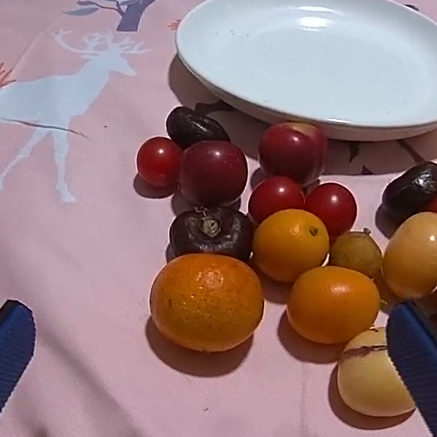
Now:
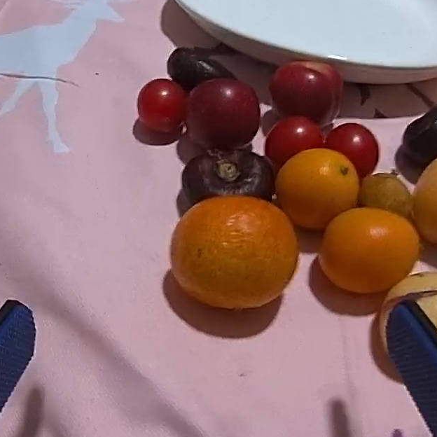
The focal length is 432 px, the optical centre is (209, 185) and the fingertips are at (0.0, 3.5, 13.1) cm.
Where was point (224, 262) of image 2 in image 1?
[191, 312]
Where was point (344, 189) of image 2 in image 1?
[313, 248]
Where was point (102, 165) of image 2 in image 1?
[103, 215]
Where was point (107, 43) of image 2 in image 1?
[117, 96]
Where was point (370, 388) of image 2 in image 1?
[322, 429]
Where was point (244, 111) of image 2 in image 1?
[229, 171]
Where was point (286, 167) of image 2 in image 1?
[262, 225]
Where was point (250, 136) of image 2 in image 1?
[237, 193]
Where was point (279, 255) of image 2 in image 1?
[242, 308]
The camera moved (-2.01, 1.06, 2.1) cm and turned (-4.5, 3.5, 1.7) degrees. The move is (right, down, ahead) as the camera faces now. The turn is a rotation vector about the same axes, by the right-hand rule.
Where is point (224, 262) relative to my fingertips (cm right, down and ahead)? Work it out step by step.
Same point in image 1: (191, 312)
Lens distortion: small
With the camera's turn undone = (191, 312) rotated by (4.5, -3.5, -1.7) degrees = (168, 277)
Disparity in x = 168 - 224 = -56 px
Pixels from centre = 168 - 209 = -41 px
Depth = (focal length * move right - pixels from centre * move ahead) / disparity = (432 * (-2.01) - (-41) * 2.1) / (-56) = (-868.32 - (-86.1)) / (-56) = -782.22 / (-56) = 14.0 cm
Right of the camera = (x - centre x) * depth / focal length = (224 - 209) * 14.0 / 432 = 0.5 cm
Down from the camera = (y - centre y) * depth / focal length = (262 - 185) * 14.0 / 432 = 2.5 cm
From the fingertips = (right, down, depth) - fingertips = (0.5, 2.5, 14.0) - (0.0, 3.5, 13.1) = (0.5, -1.0, 0.9) cm
Between the fingers? maybe
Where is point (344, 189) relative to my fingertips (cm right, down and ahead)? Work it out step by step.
Same point in image 1: (313, 248)
Lens distortion: small
With the camera's turn undone = (313, 248) rotated by (4.5, -3.5, -1.7) degrees = (286, 210)
Disparity in x = 286 - 344 = -58 px
Pixels from centre = 286 - 209 = 77 px
Depth = (focal length * move right - pixels from centre * move ahead) / disparity = (432 * (-2.01) - 77 * 2.1) / (-58) = (-868.32 - 161.7) / (-58) = -1030.02 / (-58) = 17.8 cm
Right of the camera ~ 5.8 cm
Down from the camera ~ 0.2 cm
From the fingertips = (right, down, depth) - fingertips = (5.8, 0.2, 17.8) - (0.0, 3.5, 13.1) = (5.8, -3.3, 4.7) cm
Between the fingers? no
